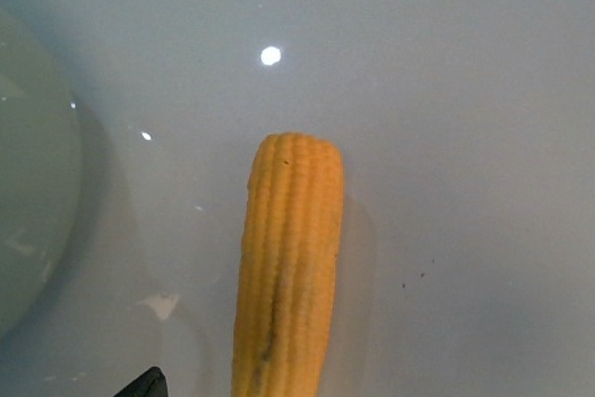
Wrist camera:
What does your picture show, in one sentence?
It shows a yellow-orange ear of corn on a shiny, pale grey surface, with part of a pale round object at the left.
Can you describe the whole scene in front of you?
A yellow-orange ear of corn lies on a glossy, pale grey surface that reflects bright spots of light. Part of a pale, greenish round object shows at the left edge. A small dark tip, probably part of my gripper, pokes in at the bottom left.
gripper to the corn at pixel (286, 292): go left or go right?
left
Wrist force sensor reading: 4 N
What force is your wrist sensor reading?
It reads 4 N.
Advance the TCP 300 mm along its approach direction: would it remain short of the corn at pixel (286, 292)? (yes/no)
No
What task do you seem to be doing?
I might be about to pick up the corn, though the photo alone doesn't confirm it.
